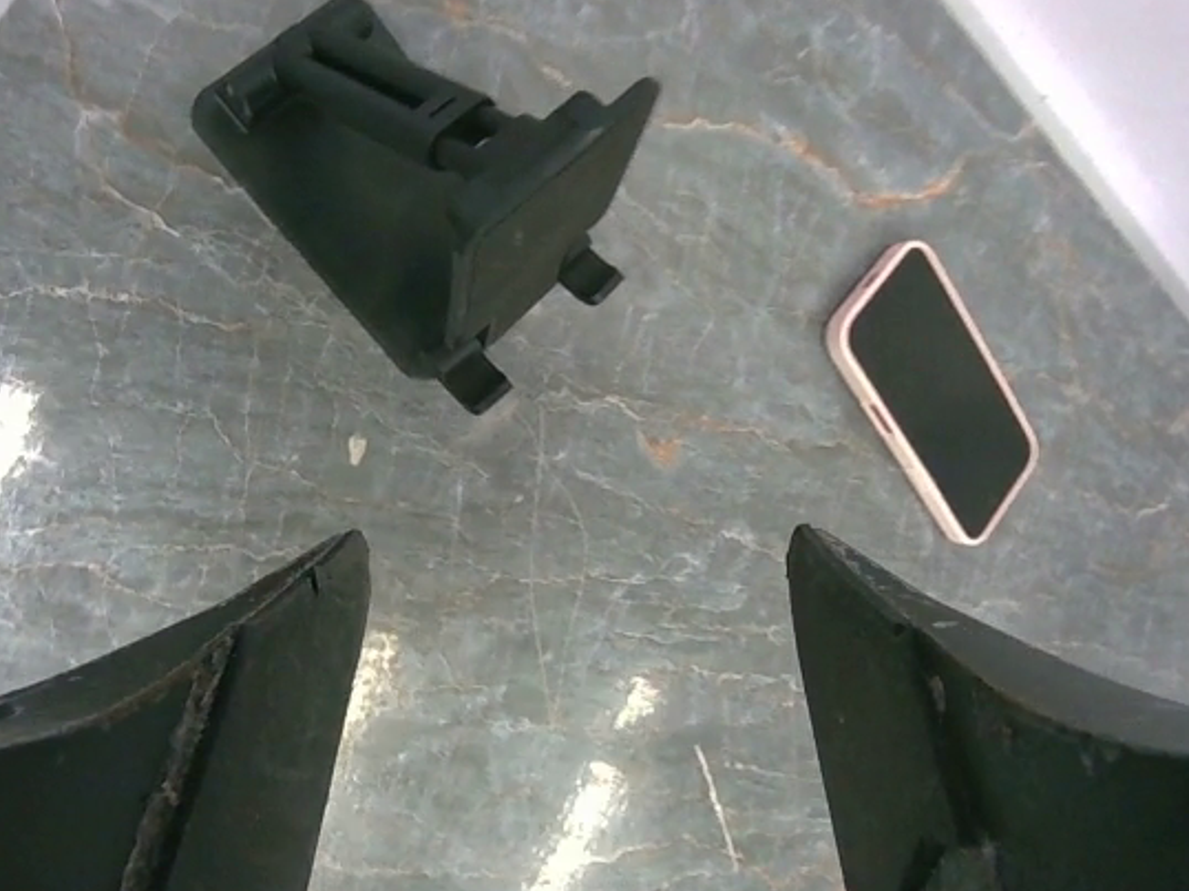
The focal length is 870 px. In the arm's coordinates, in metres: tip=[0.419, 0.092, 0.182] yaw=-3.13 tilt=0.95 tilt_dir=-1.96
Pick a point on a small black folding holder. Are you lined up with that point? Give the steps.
Small black folding holder: at (474, 189)
Going straight down, the gripper lands at: (345, 487)
Offset right in the picture ≈ 0.004 m
Offset up in the picture ≈ 0.075 m
Picture right, in the arm's axes = (cos(yaw), sin(yaw)) = (cos(-3.13), sin(-3.13)) = (-1.000, -0.012)
Picture up, in the arm's axes = (-sin(yaw), cos(yaw)) = (0.012, -1.000)
Move = offset right × picture right + offset up × picture up = 0.004 × (-1.000, -0.012) + 0.075 × (0.012, -1.000) = (-0.003, -0.075) m
Target = tip + move = (0.419, 0.092) + (-0.003, -0.075) = (0.416, 0.017) m
Length of the move = √((-0.003)² + (-0.075)²) = 0.075 m
Lined up (within 0.02 m)? 0.075 ≥ 0.02, so no
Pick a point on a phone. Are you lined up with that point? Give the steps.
Phone: at (911, 354)
Going straight down, the gripper lands at: (345, 487)
Offset right in the picture ≈ 0.263 m
Offset up in the picture ≈ 0.053 m
Picture right, in the arm's axes = (cos(yaw), sin(yaw)) = (cos(-3.13), sin(-3.13)) = (-1.000, -0.012)
Picture up, in the arm's axes = (-sin(yaw), cos(yaw)) = (0.012, -1.000)
Move = offset right × picture right + offset up × picture up = 0.263 × (-1.000, -0.012) + 0.053 × (0.012, -1.000) = (-0.262, -0.056) m
Target = tip + move = (0.419, 0.092) + (-0.262, -0.056) = (0.157, 0.036) m
Length of the move = √((-0.262)² + (-0.056)²) = 0.268 m
Lined up (within 0.02 m)? 0.268 ≥ 0.02, so no
